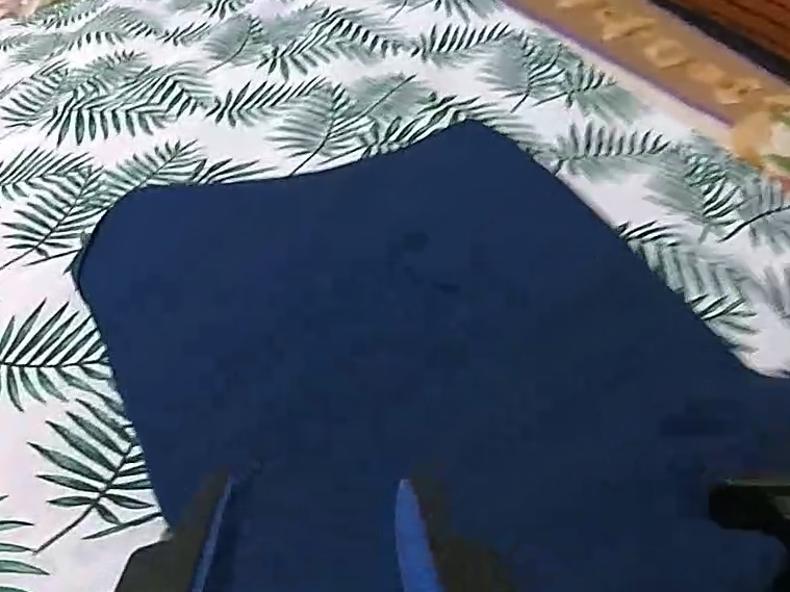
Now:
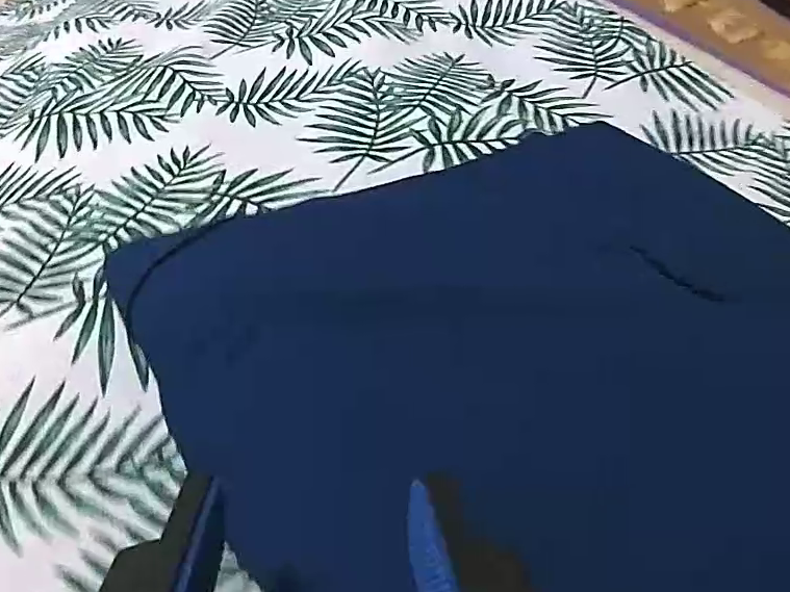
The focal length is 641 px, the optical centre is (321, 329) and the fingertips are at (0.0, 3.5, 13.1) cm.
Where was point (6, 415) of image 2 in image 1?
[22, 323]
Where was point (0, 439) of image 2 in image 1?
[16, 338]
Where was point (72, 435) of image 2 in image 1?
[70, 336]
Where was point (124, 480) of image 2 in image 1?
[104, 365]
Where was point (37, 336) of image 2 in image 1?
[51, 270]
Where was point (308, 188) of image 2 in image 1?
[268, 174]
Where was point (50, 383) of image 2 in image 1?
[58, 302]
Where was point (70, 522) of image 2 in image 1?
[61, 393]
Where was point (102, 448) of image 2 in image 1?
[90, 346]
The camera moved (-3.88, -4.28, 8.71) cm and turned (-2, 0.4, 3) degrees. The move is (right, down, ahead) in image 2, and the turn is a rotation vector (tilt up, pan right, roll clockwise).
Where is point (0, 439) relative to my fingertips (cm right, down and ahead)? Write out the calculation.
Match in image 1: (16, 338)
Lens distortion: too large to triangulate
Depth by eye: about 23.9 cm
Right of the camera: about -13.3 cm
Down from the camera: about 4.6 cm
Offset = (right, down, depth) - fingertips = (-13.3, 4.6, 23.9) - (0.0, 3.5, 13.1) = (-13.3, 1.1, 10.8) cm
Between the fingers? no
